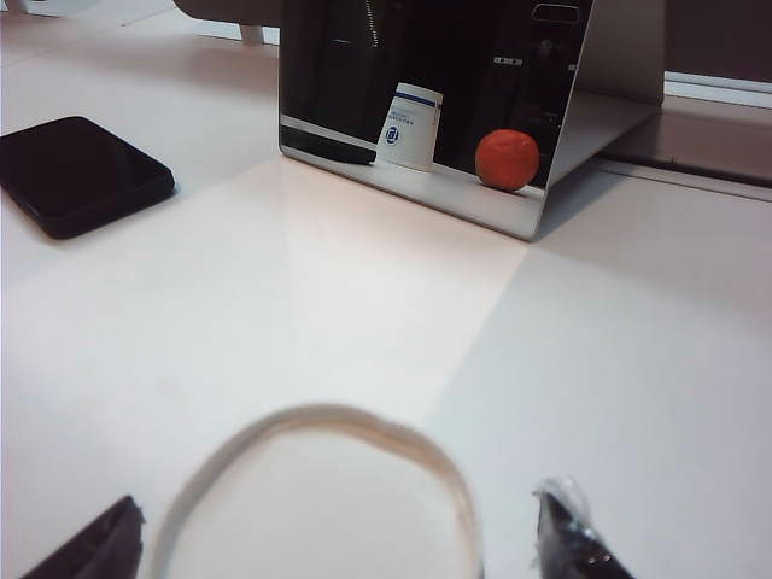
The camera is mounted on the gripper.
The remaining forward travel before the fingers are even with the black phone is 27.1 centimeters.
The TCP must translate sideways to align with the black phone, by 19.9 centimeters to the left.
